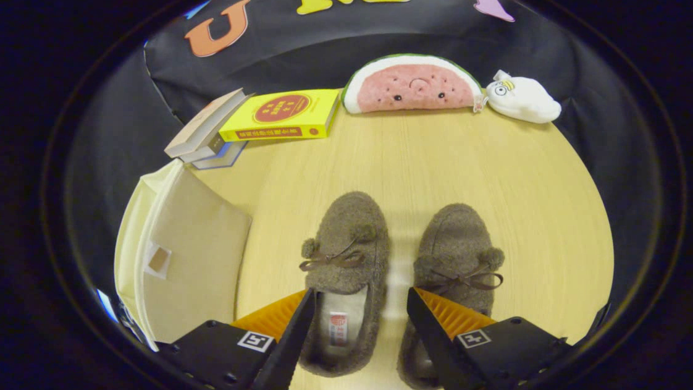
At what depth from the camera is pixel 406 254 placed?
229mm

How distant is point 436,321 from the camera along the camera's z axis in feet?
0.27

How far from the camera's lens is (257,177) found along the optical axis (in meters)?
0.37

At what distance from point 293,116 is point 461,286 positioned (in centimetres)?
43.5

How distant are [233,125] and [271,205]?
0.875 ft

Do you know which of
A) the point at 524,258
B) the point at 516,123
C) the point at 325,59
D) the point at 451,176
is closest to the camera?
the point at 524,258

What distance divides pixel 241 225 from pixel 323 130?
0.831ft

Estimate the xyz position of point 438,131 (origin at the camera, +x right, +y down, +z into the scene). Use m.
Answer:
(0.178, -0.147, 0.345)

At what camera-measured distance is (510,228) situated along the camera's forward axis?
205 mm

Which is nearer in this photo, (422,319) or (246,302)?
(422,319)

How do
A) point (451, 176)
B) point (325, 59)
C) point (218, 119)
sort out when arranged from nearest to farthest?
point (451, 176) → point (218, 119) → point (325, 59)

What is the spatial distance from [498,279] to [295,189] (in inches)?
13.53

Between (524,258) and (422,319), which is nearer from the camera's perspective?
(422,319)

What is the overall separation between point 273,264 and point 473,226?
10.20 inches

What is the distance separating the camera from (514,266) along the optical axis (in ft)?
0.57

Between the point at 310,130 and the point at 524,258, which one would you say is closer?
the point at 524,258

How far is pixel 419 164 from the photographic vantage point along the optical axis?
12.16 inches

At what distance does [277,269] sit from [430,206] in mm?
236

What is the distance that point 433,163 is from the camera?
0.997ft

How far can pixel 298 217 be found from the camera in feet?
0.96

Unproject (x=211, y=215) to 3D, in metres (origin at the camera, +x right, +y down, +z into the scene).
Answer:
(-0.182, 0.028, 0.220)

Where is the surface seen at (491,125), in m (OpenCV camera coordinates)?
(0.313, -0.185, 0.327)

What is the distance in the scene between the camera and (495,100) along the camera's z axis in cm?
31.4
